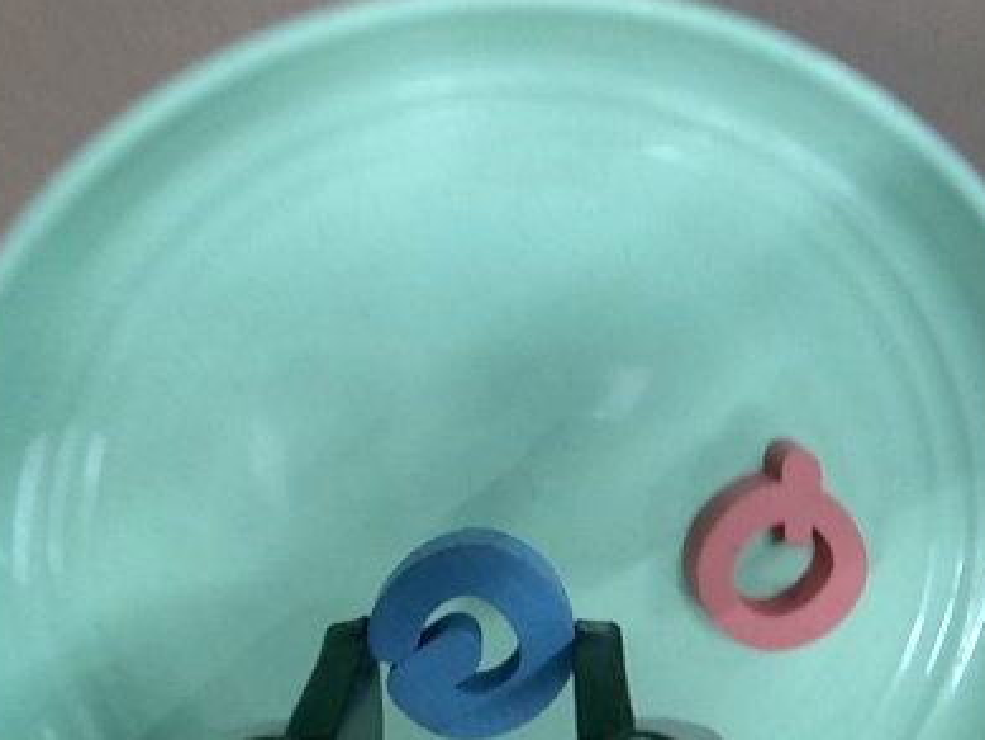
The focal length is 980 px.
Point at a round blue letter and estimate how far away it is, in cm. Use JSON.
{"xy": [474, 634], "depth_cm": 14.9}
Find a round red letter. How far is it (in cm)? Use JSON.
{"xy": [773, 548], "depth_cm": 18.1}
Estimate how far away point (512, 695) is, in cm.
14.8
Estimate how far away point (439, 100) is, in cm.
15.8
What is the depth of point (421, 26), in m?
0.143
